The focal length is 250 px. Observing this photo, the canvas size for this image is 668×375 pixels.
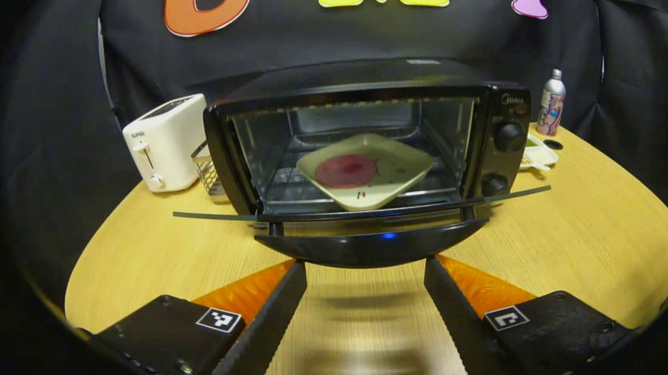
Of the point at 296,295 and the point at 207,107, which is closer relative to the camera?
the point at 296,295

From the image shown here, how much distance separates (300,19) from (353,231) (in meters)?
0.503

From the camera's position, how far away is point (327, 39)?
453mm

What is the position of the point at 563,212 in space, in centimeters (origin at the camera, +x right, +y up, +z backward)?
(31.5, -5.5, -23.8)

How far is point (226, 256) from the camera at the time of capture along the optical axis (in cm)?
28.0

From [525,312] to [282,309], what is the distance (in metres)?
0.108

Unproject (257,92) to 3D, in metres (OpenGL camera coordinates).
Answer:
(-0.075, 0.098, -0.210)

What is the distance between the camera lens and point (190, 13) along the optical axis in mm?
389

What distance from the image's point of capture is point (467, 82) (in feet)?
0.583

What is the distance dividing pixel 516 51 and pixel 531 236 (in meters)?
0.588

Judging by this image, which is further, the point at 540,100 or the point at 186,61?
the point at 540,100

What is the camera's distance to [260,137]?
28.1 centimetres

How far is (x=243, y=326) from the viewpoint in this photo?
8.0 centimetres

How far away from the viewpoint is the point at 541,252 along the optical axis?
8.08 inches

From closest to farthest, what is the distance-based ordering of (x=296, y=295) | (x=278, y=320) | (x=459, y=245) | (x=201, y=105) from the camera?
1. (x=278, y=320)
2. (x=296, y=295)
3. (x=459, y=245)
4. (x=201, y=105)

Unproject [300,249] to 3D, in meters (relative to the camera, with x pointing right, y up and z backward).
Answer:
(-0.018, -0.037, -0.128)

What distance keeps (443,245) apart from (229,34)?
0.613 metres

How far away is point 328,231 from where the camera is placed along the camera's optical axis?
292mm

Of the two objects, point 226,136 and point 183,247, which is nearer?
point 226,136

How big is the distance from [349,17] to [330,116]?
11.23 inches

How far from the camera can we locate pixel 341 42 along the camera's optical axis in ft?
1.500

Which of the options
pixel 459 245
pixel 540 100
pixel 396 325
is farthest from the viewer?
pixel 540 100

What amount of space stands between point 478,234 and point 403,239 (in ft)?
0.635
